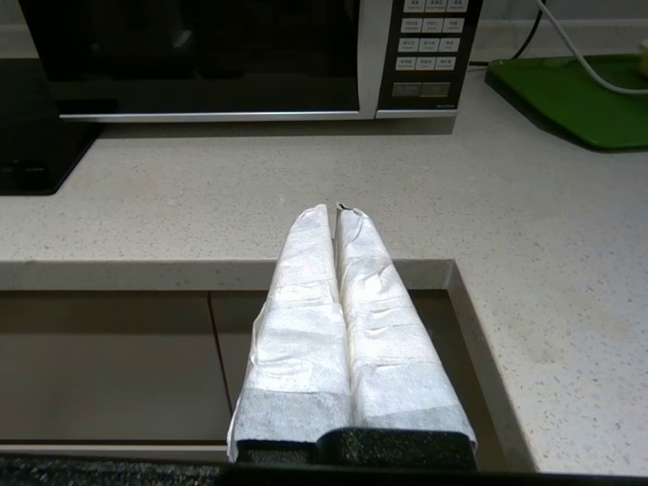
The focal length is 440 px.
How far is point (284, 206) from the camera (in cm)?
44.0
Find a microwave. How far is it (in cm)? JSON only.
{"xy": [150, 59], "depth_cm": 48.4}
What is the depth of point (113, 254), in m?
0.387
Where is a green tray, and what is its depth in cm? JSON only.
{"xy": [615, 122], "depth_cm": 56.2}
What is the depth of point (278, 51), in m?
0.481
